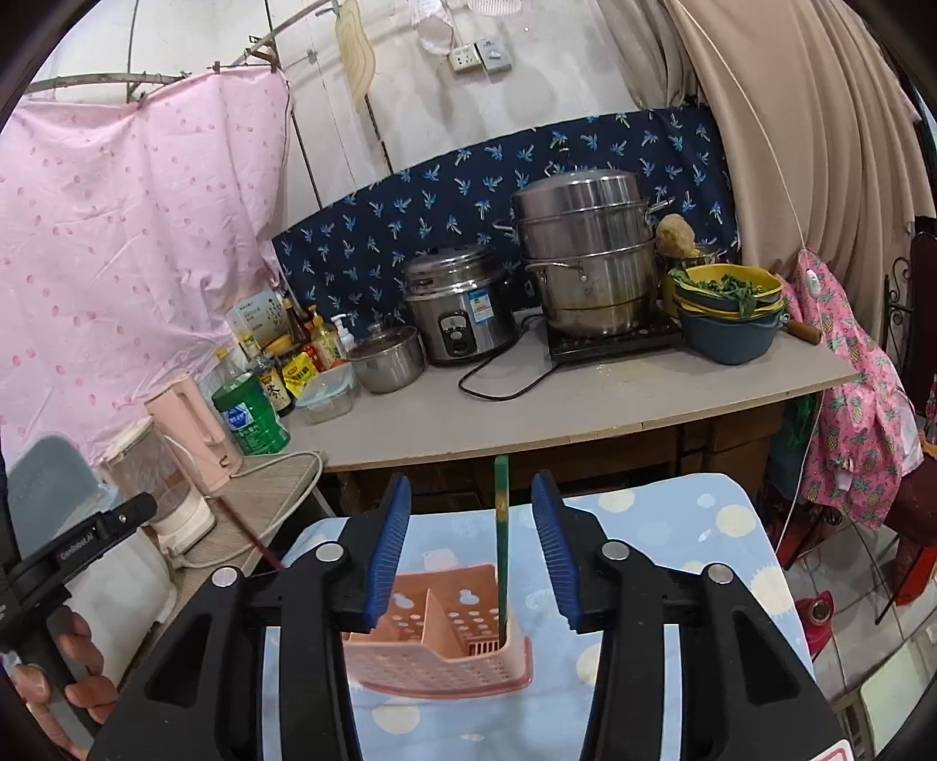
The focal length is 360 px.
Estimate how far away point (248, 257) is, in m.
0.93
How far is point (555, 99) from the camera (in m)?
0.80
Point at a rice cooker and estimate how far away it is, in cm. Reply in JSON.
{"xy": [457, 297], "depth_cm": 77.5}
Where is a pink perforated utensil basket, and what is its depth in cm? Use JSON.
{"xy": [408, 643], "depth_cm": 20.0}
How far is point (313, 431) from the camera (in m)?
0.79
